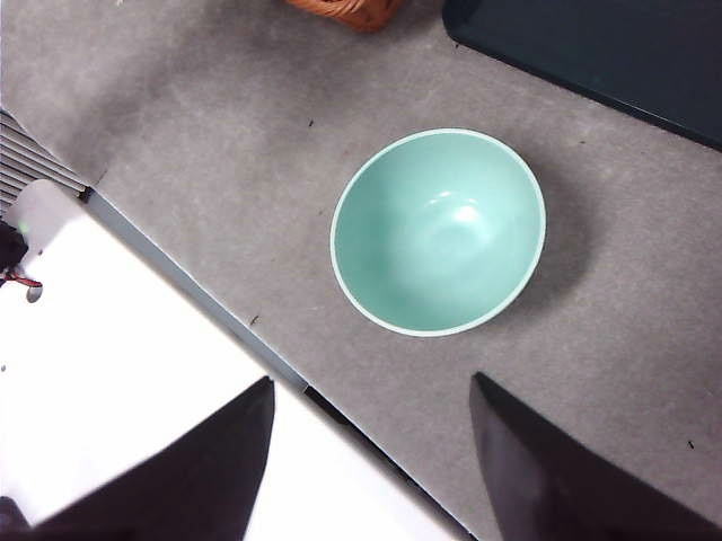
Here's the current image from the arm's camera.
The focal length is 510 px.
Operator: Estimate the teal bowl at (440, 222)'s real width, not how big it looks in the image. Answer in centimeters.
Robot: Looks like 12.0 centimeters.
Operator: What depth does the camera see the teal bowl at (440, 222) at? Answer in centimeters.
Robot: Estimated at 33.4 centimeters.
